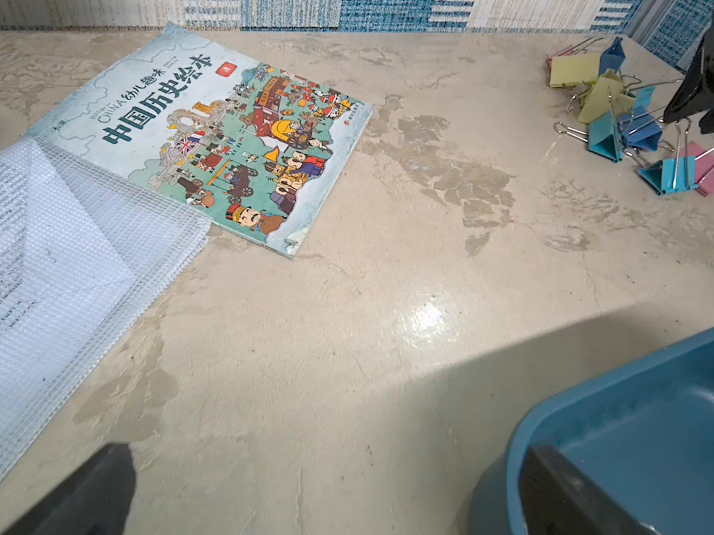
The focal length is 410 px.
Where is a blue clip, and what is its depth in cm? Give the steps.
Pixel: (603, 143)
Edges: (595, 120), (613, 161)
Apparent span = √((613 - 595)² + (161 - 120)²) = 45 px
Physical span ≈ 4.6 cm
Depth = focal length × physical span / apparent span = 410 × 4.6 / 45 = 41.9 cm
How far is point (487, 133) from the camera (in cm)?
41.3
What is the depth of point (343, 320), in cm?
25.3
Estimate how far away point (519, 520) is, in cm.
14.1
